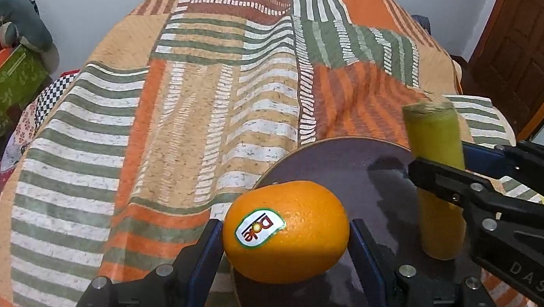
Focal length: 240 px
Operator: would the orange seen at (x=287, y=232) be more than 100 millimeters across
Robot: No
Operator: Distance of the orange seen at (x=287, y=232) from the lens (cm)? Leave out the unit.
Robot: 8.9
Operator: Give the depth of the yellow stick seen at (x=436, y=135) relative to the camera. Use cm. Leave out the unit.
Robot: 11.6
